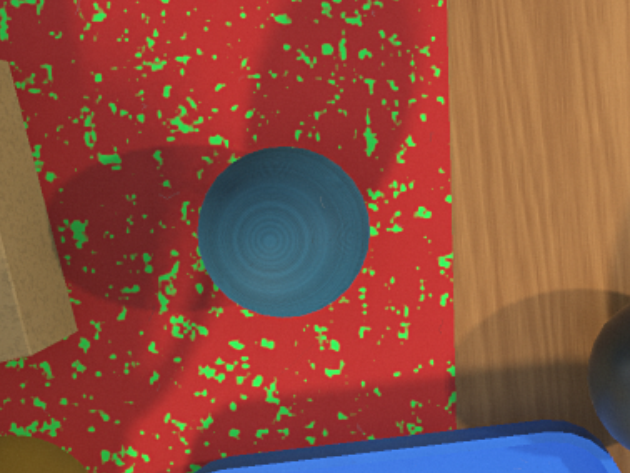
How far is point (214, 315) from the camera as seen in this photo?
0.407 meters

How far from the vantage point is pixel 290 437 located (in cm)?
40.8

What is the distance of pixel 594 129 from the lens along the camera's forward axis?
0.380 meters

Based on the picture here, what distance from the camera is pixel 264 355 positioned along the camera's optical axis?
40.6cm

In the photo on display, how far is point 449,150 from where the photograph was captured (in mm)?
387

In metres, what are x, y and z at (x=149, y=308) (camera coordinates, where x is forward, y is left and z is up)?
(0.410, 0.071, -0.031)

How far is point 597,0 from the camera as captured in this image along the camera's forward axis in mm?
374

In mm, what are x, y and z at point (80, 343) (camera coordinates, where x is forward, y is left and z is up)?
(416, 101, -47)

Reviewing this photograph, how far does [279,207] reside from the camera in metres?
0.333

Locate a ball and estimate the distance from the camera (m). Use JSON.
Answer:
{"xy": [284, 232], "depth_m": 0.332}

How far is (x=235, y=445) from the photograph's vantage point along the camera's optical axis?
41.2cm
